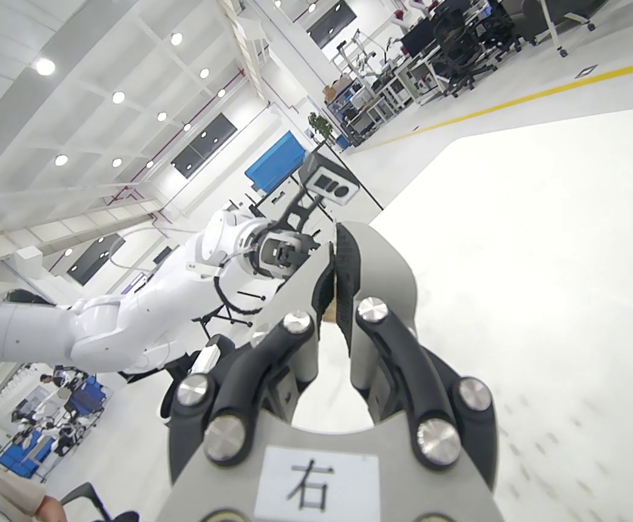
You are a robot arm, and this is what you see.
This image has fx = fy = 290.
quick q: the surface at column 475, row 61 farther from cam than the surface at column 528, row 35? Answer yes or no.
yes
Compute the depth of the surface at column 251, row 48 in camera coordinates.
507 cm
Looking at this photo, is the surface at column 98, row 124 farther from the camera than the surface at column 572, row 474? Answer yes or no.
yes
Measure how far the surface at column 572, row 474 and the surface at column 475, row 61 are from each other.
559 cm
I want to know how far the surface at column 528, row 35 is from the surface at column 98, row 124.
640 cm
